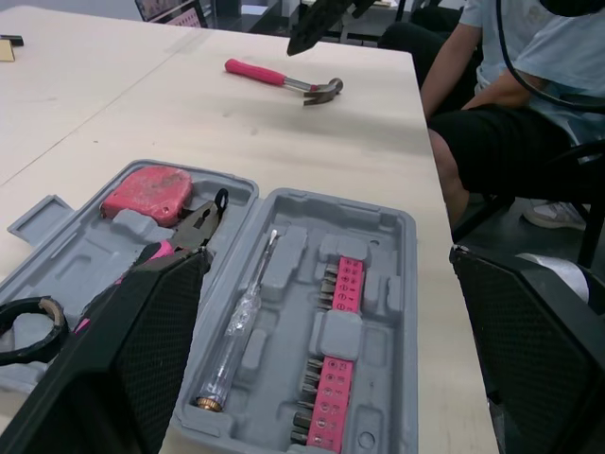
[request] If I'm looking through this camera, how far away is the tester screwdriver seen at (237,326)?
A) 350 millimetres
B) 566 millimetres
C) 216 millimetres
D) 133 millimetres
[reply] C
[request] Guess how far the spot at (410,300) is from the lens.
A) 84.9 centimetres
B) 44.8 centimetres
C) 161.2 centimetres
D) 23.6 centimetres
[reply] D
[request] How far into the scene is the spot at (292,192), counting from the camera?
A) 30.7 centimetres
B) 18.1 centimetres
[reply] A
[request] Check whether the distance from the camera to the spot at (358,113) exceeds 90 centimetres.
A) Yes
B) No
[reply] B
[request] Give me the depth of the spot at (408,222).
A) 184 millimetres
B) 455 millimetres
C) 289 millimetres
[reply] C
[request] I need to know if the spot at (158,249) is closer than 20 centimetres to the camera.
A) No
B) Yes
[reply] A
